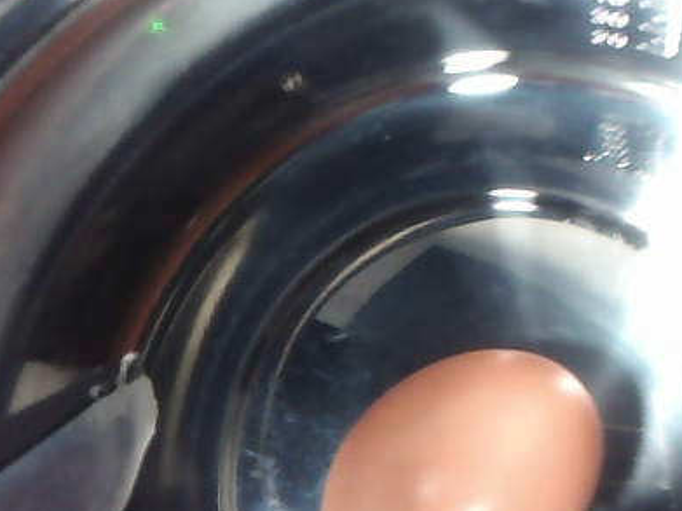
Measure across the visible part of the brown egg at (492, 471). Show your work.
Real size ≈ 5.1 cm
Endpoints: (325, 482), (602, 464)
Size in the image = √((602 − 325)² + (482 − 464)²) = 278 px
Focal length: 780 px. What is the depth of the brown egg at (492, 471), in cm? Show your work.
Distance from the camera = focal length × real size ÷ size in the image = 780 × 5.1 ÷ 278 = 14.3 cm
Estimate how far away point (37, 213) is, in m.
0.156
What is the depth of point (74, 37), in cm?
14.0
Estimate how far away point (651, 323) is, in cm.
19.1
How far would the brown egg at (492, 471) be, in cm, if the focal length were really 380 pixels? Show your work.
Distance from the camera = focal length × real size ÷ size in the image = 380 × 5.1 ÷ 278 = 7.0 cm
